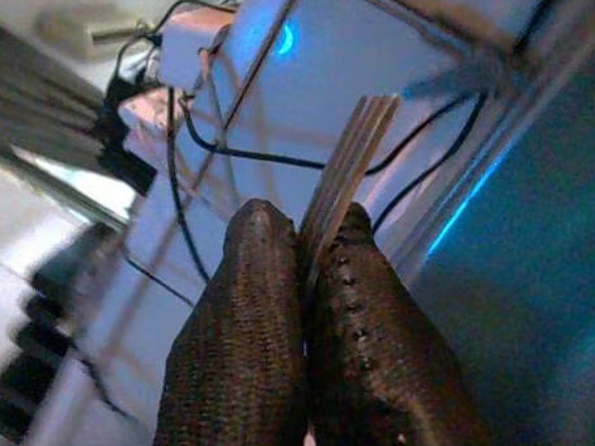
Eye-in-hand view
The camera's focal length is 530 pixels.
<question>Need depth of the spot at (441, 132) from the camera.</question>
<answer>471 mm</answer>
<question>Need depth of the spot at (290, 89) from the camera.</question>
<answer>469 mm</answer>
<question>Need depth of the spot at (322, 247) from the camera.</question>
<answer>82 mm</answer>
<question>Need depth of the spot at (416, 377) from the camera.</question>
<answer>63 mm</answer>
<question>Need depth of the spot at (351, 145) from the camera.</question>
<answer>92 mm</answer>
